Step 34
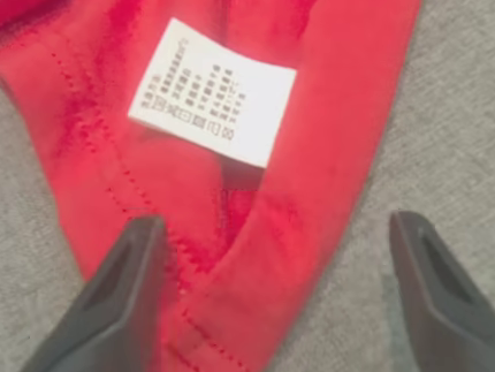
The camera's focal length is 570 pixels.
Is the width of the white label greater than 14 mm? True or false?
true

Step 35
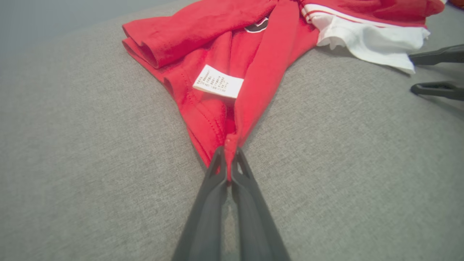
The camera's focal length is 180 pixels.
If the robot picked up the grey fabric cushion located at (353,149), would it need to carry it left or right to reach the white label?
left

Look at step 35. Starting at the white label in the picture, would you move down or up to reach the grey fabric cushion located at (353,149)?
down

